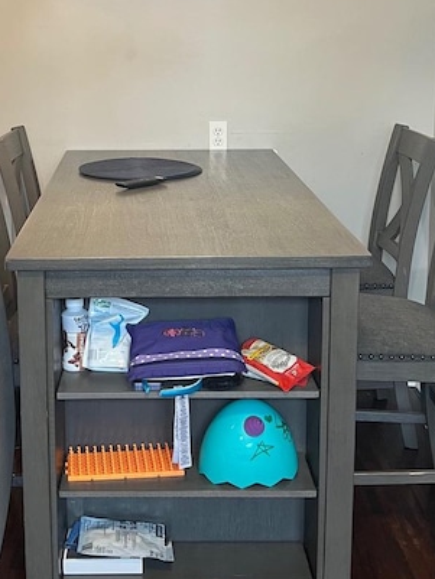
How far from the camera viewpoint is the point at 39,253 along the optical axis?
71.6 inches

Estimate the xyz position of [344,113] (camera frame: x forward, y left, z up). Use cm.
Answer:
(322, -45, 63)

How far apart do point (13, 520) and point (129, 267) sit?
42.0 inches

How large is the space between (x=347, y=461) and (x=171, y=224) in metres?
0.64

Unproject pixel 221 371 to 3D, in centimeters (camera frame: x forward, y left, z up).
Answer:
(183, -1, -16)

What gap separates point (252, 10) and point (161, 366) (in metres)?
1.70

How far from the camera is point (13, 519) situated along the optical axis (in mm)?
2541

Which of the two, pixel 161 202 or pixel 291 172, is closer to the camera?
pixel 161 202

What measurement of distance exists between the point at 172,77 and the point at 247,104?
28 cm

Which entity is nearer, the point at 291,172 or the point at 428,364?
the point at 428,364

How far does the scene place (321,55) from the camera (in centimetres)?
316

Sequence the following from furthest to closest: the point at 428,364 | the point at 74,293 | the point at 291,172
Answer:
the point at 291,172 → the point at 428,364 → the point at 74,293

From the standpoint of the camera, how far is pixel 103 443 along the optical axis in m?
2.07

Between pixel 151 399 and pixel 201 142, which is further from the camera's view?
pixel 201 142

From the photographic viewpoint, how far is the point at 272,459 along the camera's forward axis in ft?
6.40

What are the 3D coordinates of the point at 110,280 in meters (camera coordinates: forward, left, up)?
(1.83, 0.22, 0.02)

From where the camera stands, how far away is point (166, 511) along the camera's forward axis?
2.15 m

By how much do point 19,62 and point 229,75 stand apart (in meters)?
0.74

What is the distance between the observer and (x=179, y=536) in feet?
7.11

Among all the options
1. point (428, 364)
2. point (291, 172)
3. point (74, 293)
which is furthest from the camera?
point (291, 172)

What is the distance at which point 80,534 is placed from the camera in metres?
2.05

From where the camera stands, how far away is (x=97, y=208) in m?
2.25

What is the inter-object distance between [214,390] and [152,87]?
1.59 metres
